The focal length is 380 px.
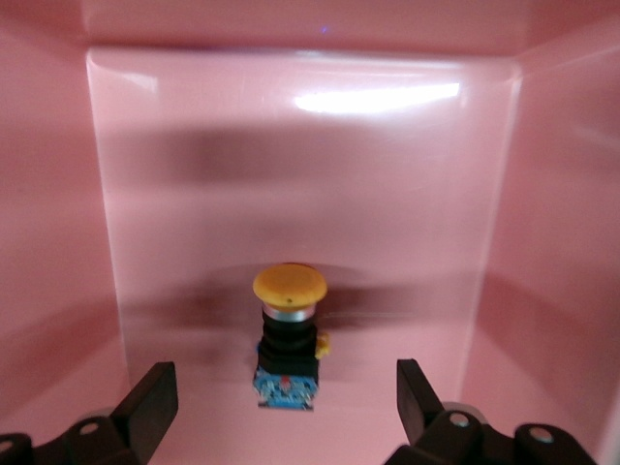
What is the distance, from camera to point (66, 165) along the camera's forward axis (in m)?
0.187

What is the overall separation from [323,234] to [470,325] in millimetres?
106

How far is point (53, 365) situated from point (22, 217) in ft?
0.250

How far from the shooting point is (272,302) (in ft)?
0.639

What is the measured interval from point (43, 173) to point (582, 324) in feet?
0.798

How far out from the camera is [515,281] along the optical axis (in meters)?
0.188

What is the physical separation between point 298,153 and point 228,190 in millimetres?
45

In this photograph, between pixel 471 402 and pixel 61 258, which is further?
pixel 471 402

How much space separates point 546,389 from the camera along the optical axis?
0.165 m

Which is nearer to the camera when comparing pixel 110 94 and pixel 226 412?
pixel 110 94

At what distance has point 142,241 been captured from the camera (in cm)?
22.1

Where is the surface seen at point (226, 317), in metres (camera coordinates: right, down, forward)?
(-0.054, 0.052, 0.234)

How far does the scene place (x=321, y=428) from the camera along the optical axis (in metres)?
0.257

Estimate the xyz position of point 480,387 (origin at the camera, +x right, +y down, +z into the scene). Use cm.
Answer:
(9.9, 9.1, 21.9)

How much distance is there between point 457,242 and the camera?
8.36 inches

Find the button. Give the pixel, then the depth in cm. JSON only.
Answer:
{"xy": [287, 333], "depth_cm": 20.2}

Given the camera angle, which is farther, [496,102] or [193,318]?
[193,318]

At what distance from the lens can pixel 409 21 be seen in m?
0.136
